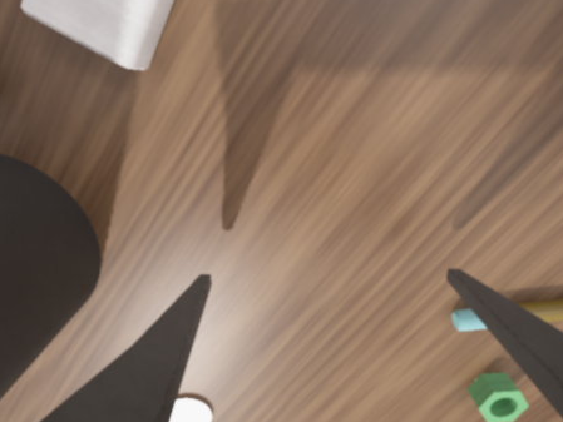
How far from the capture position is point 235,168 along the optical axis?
0.121m

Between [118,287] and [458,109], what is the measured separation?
14.9 cm

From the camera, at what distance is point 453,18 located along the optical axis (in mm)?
103

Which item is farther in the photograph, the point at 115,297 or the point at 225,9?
the point at 115,297

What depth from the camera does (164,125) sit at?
0.115m

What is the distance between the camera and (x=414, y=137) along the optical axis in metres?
0.117

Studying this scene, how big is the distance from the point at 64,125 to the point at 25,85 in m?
0.017

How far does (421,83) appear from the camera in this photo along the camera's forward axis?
0.362 feet

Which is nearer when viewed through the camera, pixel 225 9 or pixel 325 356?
pixel 225 9

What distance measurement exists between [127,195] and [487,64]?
0.440ft

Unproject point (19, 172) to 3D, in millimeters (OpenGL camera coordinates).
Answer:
(-91, 14, -114)

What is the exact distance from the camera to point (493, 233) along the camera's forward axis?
5.16 inches

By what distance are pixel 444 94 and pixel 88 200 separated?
0.135m

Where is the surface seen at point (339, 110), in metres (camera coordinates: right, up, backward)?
(0.020, 0.035, -0.114)

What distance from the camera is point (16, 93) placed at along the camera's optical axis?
0.111m

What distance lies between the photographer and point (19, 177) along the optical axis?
112mm
